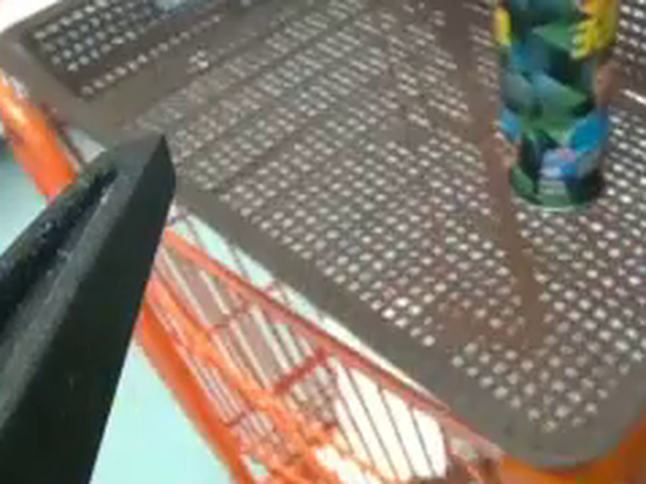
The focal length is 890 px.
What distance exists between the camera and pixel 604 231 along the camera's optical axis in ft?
1.733

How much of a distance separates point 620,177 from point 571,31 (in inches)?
5.44

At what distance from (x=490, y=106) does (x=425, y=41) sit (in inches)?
3.74

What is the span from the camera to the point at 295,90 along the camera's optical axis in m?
0.681

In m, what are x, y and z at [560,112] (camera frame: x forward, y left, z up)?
(0.489, -0.137, 0.074)

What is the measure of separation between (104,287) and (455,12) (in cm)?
63.8

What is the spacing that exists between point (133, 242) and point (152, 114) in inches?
23.40

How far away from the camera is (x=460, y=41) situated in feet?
2.215

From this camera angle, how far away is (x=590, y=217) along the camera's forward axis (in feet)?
1.763

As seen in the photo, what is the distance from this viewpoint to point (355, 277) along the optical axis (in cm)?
55.0

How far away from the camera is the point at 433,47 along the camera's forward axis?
677 millimetres

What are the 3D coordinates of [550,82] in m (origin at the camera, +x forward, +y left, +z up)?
(0.476, -0.127, 0.089)

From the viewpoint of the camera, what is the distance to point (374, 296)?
535mm

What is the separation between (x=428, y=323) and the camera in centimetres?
51.4

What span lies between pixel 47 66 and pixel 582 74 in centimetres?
40.9

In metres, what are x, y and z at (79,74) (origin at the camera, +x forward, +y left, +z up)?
(0.704, 0.183, 0.130)

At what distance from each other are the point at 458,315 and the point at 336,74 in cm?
25.0

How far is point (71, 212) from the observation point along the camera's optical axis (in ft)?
0.366
